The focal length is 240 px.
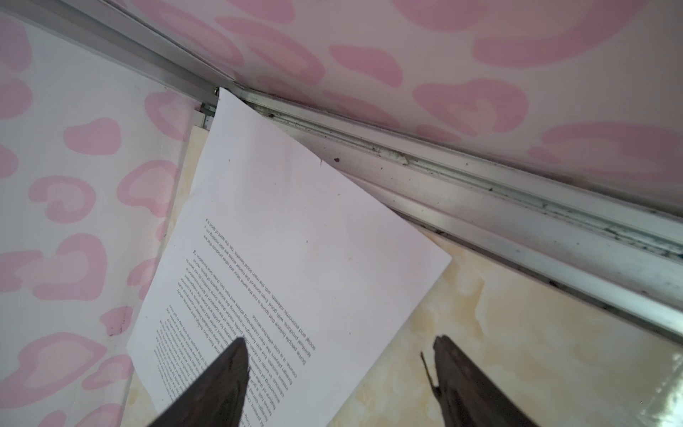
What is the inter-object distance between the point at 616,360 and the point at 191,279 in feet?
0.934

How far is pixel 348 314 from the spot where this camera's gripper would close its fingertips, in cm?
6.1

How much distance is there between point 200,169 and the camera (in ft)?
0.724

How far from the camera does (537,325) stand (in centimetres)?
11.2

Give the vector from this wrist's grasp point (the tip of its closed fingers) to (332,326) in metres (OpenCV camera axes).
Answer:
(-0.004, 0.020, 0.064)

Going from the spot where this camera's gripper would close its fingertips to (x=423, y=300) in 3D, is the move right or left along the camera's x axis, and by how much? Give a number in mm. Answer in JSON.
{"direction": "right", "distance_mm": 48}

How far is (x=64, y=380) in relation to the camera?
24.8 centimetres

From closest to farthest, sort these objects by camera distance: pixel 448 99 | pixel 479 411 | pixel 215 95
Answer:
pixel 479 411 < pixel 448 99 < pixel 215 95

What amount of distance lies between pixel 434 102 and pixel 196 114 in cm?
22.9

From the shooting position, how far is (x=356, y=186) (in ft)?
0.499

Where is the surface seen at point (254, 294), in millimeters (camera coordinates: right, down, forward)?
(-67, 60, 189)

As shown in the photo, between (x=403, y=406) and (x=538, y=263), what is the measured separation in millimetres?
104

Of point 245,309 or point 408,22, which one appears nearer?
point 408,22

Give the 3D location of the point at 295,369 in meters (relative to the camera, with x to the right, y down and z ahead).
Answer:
(-0.032, 0.104, 0.170)

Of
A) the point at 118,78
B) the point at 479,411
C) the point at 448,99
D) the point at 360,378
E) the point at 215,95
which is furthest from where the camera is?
the point at 215,95

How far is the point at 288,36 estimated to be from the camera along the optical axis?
120 millimetres

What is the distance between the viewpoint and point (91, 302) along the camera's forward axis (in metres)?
0.237

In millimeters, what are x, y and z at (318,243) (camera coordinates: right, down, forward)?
(-15, 19, 164)

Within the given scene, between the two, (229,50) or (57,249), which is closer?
(229,50)

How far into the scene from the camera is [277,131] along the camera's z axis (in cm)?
17.9

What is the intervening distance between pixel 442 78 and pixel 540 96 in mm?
36

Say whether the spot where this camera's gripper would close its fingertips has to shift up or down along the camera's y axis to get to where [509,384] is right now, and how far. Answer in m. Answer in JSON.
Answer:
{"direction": "down", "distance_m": 0.027}

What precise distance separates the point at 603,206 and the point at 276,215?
7.33 inches

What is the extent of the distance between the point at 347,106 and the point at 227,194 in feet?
0.396

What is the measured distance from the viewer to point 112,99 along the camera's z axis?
19.4cm

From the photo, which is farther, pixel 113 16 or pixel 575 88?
pixel 113 16

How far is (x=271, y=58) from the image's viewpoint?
0.147 m
